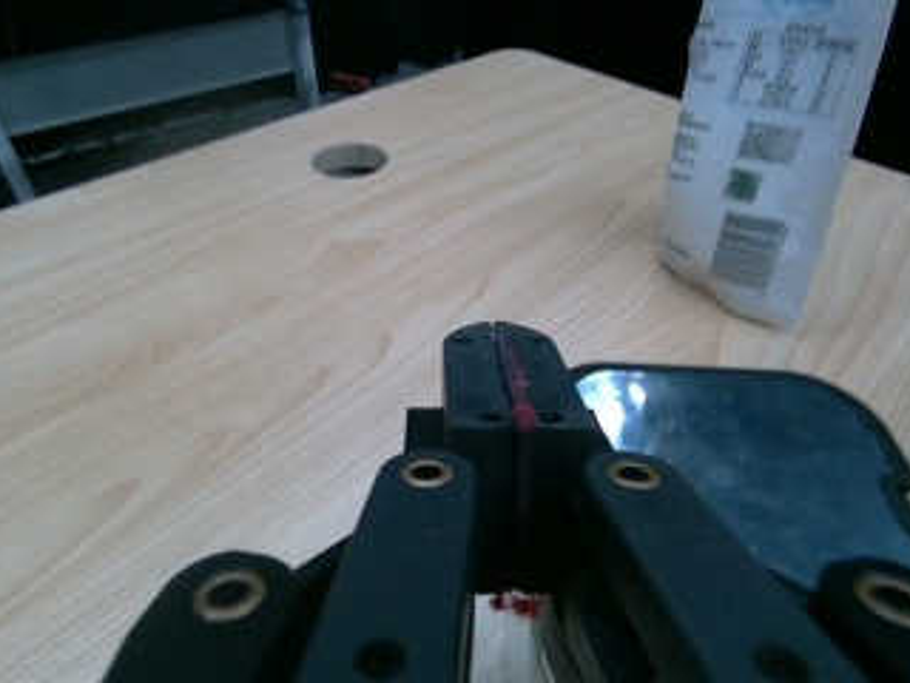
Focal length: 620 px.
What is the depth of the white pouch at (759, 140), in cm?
24.4
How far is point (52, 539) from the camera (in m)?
0.205
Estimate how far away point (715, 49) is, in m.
0.252
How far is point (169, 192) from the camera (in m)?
0.374
